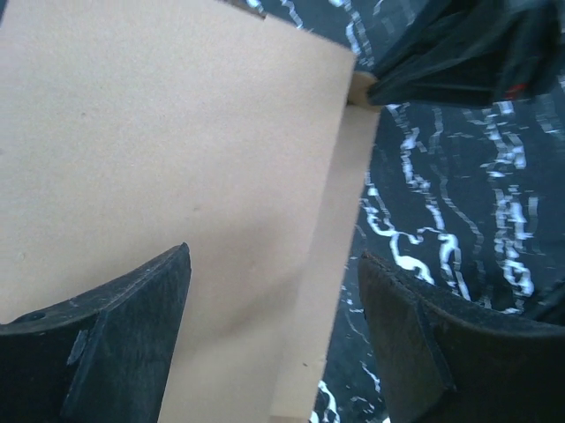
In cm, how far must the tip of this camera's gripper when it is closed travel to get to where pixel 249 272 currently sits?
5.1

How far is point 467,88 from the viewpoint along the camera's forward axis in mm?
210

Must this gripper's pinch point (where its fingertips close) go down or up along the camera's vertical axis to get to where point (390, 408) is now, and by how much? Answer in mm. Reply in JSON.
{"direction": "down", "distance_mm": 43}

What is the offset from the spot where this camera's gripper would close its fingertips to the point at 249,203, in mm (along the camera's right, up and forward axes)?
(-13, 25, 47)

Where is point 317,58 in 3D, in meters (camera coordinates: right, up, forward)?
(0.025, 0.094, 0.208)

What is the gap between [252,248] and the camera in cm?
19.7

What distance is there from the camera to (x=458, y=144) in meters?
0.316

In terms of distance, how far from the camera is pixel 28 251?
16.6 cm

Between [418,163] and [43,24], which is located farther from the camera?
[418,163]

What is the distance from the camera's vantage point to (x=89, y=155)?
6.83 inches

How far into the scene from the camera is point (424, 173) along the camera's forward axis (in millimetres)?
305

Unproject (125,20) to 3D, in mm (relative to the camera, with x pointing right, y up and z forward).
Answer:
(-78, 101, 178)

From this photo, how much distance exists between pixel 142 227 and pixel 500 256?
0.325 metres

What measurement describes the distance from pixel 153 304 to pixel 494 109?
35.6cm

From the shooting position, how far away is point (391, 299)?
0.352ft

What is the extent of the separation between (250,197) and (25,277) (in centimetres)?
11.8

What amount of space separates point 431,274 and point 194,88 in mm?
250

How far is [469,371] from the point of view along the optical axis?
6.4 cm

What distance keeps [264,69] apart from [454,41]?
10.2cm

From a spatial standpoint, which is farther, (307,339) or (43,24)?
(307,339)

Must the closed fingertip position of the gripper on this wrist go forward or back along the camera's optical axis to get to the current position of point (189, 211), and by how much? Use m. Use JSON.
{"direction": "forward", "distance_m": 0.038}

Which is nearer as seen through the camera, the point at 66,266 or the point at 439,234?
the point at 66,266

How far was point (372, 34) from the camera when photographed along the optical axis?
0.290m

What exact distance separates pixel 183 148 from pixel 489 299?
1.023ft

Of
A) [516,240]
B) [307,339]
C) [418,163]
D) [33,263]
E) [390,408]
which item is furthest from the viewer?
[516,240]

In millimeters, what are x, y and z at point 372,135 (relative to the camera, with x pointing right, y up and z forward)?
(80, 66, 290)

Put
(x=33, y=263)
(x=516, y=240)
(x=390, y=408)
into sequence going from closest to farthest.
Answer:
1. (x=390, y=408)
2. (x=33, y=263)
3. (x=516, y=240)
